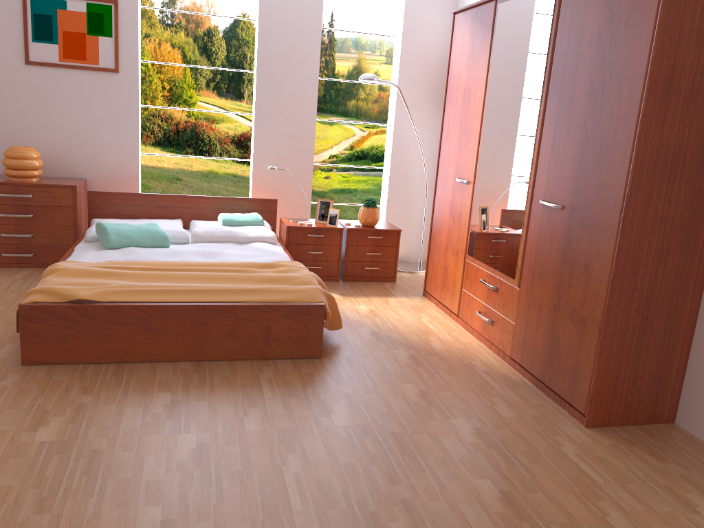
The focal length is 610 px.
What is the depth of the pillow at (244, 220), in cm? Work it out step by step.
Edges: (218, 220), (263, 219)
Actual size ≈ 34.8 cm
Size in pixels = sqrt((263 - 218)^2 + (220 - 219)^2) = 45 px
Distance from the camera = focal length * actual size / size in pixels = 610 * 34.8 / 45 = 471.7 cm
